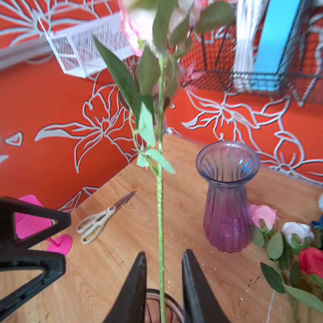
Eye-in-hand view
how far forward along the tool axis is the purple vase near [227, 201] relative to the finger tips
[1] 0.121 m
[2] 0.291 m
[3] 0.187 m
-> [3]
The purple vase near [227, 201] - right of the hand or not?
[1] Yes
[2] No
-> [1]
